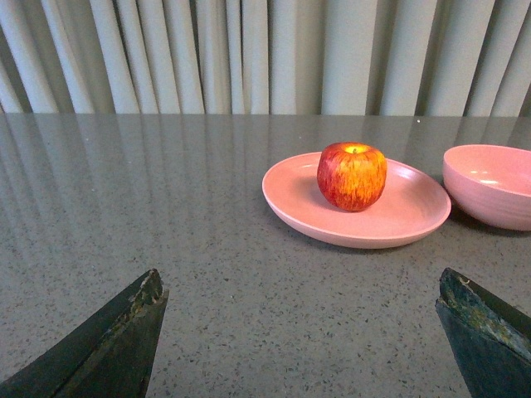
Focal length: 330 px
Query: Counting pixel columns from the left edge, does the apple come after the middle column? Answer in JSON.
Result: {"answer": "yes"}
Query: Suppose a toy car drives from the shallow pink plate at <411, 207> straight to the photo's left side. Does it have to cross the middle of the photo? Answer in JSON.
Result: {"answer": "yes"}
